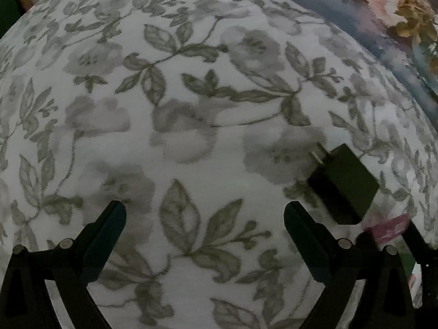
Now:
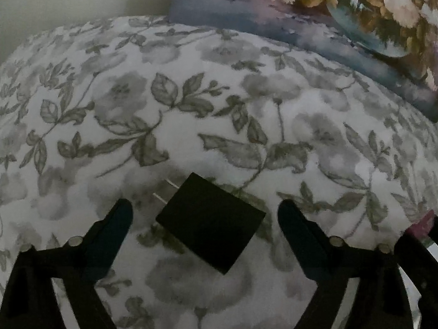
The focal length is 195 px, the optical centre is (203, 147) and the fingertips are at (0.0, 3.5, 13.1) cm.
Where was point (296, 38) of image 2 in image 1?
[381, 53]
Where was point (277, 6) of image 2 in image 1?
[377, 24]
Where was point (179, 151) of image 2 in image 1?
[318, 121]
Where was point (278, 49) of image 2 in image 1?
[368, 58]
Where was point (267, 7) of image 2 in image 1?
[370, 20]
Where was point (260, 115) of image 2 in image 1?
[364, 111]
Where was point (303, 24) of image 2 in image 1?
[390, 46]
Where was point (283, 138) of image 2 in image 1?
[375, 134]
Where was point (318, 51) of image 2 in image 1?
[393, 71]
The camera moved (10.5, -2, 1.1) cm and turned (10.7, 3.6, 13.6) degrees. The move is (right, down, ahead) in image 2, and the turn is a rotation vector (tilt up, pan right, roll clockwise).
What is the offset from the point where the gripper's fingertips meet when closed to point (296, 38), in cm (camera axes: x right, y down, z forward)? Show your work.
In image 1: (381, 53)
Lens distortion: too large to triangulate
Estimated depth ~ 22.3 cm
Right of the camera ~ 13.2 cm
Down from the camera ~ -15.6 cm
From the fingertips = (right, down, depth) - fingertips = (13.2, -15.6, 22.3) - (0.0, 3.5, 13.1) = (13.2, -19.1, 9.2) cm
Would the fingertips close on that exact spot? no
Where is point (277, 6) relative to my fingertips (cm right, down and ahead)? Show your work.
In image 1: (377, 24)
Lens distortion: too large to triangulate
Estimated depth ~ 19.8 cm
Right of the camera ~ 9.9 cm
Down from the camera ~ -18.9 cm
From the fingertips = (right, down, depth) - fingertips = (9.9, -18.9, 19.8) - (0.0, 3.5, 13.1) = (9.9, -22.4, 6.7) cm
Would the fingertips close on that exact spot? no
